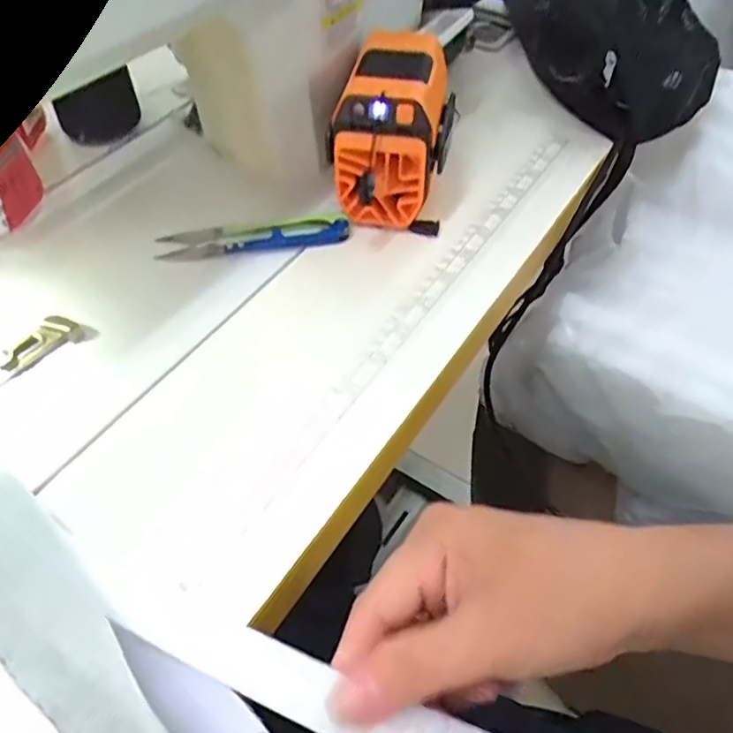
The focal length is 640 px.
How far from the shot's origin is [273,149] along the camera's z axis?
425 millimetres

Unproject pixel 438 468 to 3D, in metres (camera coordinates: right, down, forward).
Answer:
(0.121, 0.172, 1.087)

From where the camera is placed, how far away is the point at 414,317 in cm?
37.7

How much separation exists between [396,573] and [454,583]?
0.84 inches

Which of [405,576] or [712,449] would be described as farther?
[712,449]

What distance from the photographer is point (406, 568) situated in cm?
23.4

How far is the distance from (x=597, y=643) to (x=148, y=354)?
269mm

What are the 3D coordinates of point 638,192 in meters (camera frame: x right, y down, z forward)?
(0.215, -0.137, 0.509)

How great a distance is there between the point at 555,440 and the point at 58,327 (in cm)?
40.7

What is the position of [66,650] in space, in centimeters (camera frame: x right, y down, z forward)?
(-11.3, 10.7, 24.2)

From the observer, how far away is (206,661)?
9.00 inches

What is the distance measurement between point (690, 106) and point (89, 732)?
20.97 inches

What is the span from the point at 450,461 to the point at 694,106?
693mm

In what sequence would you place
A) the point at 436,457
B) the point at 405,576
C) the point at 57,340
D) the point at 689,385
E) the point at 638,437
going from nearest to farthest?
the point at 405,576 < the point at 57,340 < the point at 689,385 < the point at 638,437 < the point at 436,457

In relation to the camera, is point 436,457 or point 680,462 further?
point 436,457

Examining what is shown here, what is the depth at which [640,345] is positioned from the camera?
0.462m

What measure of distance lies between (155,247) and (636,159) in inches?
14.07

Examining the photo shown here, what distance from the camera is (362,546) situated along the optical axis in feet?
1.711

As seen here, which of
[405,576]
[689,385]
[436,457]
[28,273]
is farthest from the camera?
[436,457]

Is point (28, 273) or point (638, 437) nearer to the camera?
point (28, 273)

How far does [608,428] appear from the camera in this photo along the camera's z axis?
50.6 cm

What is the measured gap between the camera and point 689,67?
16.15 inches

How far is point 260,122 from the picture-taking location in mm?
416
